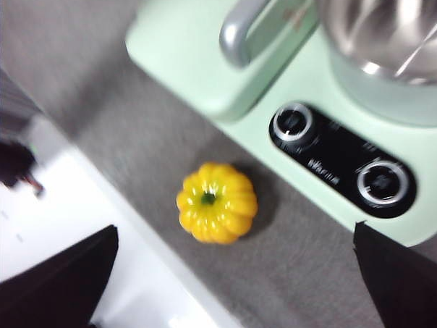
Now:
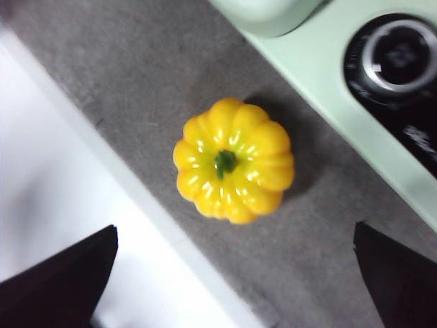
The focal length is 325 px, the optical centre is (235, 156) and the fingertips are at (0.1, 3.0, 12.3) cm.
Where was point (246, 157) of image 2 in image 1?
[221, 193]
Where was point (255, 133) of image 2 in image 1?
[226, 179]
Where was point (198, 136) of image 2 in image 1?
[192, 186]
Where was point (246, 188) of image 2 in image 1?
[223, 214]
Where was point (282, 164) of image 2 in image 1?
[246, 196]
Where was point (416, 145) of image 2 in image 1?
[316, 170]
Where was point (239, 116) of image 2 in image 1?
[216, 170]
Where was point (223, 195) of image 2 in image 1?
[209, 222]
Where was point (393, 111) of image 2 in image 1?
[301, 154]
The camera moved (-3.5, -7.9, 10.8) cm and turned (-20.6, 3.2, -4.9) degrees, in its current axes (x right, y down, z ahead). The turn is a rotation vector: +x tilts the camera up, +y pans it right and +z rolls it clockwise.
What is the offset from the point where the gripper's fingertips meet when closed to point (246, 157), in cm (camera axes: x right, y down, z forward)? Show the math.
In image 1: (221, 193)
Lens distortion: small
With the camera's turn undone = (221, 193) rotated by (20.6, -3.2, 4.9) degrees = (204, 72)
Parallax in y = 72 − 157 = -85 px
Pixels from centre = 72 − 156 = -84 px
Depth = (focal length × move down − pixels from centre × move ahead) / parallax = (325 × (-7.9) − (-84) × 10.8) / (-85) = (-2567.5 − (-907.2)) / (-85) = -1660.3 / (-85) = 19.5 cm
Right of the camera = (x − centre x) × depth / focal length = (246 − 235) × 19.5 / 325 = 0.7 cm
Down from the camera = (y − centre y) × depth / focal length = (157 − 156) × 19.5 / 325 = 0.1 cm
From the fingertips = (right, down, depth) − fingertips = (0.7, 0.1, 19.5) − (0.1, 3.0, 12.3) = (0.6, -2.9, 7.2) cm
Between the fingers? no
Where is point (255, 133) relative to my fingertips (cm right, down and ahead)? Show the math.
In image 1: (226, 179)
Lens distortion: small
With the camera's turn undone = (226, 179) rotated by (20.6, -3.2, 4.9) degrees = (210, 58)
Parallax in y = 58 − 133 = -75 px
Pixels from centre = 58 − 156 = -98 px
Depth = (focal length × move down − pixels from centre × move ahead) / parallax = (325 × (-7.9) − (-98) × 10.8) / (-75) = (-2567.5 − (-1058.4)) / (-75) = -1509.1 / (-75) = 20.1 cm
Right of the camera = (x − centre x) × depth / focal length = (255 − 235) × 20.1 / 325 = 1.2 cm
Down from the camera = (y − centre y) × depth / focal length = (133 − 156) × 20.1 / 325 = -1.4 cm
From the fingertips = (right, down, depth) − fingertips = (1.2, -1.4, 20.1) − (0.1, 3.0, 12.3) = (1.1, -4.4, 7.8) cm
Between the fingers? no
